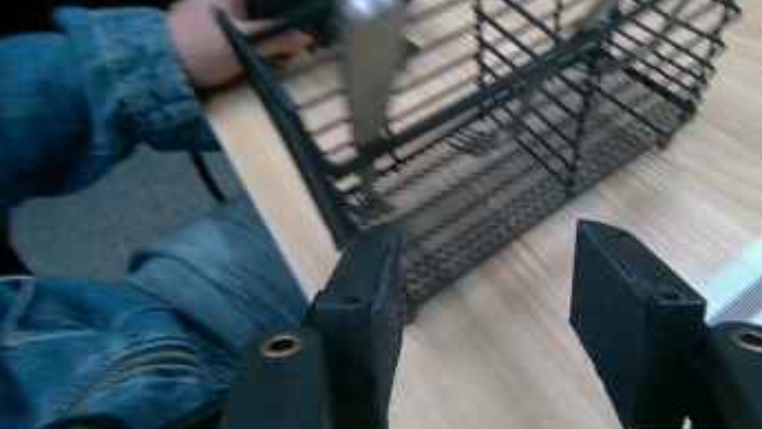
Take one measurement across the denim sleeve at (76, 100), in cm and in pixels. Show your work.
Real size ≈ 9.8 cm
Endpoints: (57, 33), (98, 175)
Apparent size = √((98 - 57)² + (175 - 33)²) = 148 px
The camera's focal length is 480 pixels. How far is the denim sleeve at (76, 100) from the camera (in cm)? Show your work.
Depth = focal length × real size / apparent size = 480 × 9.8 / 148 = 31.8 cm
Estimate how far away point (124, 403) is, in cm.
20.6
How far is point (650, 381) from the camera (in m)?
0.07
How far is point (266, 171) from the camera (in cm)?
31.6
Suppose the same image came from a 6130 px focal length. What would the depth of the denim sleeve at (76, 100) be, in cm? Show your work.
Depth = focal length × real size / apparent size = 6130 × 9.8 / 148 = 405.9 cm
